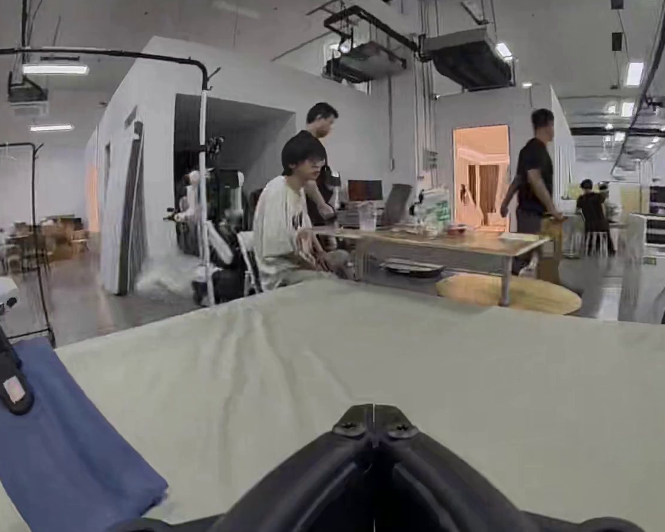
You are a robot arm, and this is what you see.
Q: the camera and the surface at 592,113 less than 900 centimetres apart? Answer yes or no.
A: yes
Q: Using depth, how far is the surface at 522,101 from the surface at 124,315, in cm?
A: 669.4 centimetres or so.
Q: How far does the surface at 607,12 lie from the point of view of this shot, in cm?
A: It's roughly 395.0 centimetres from the lens.
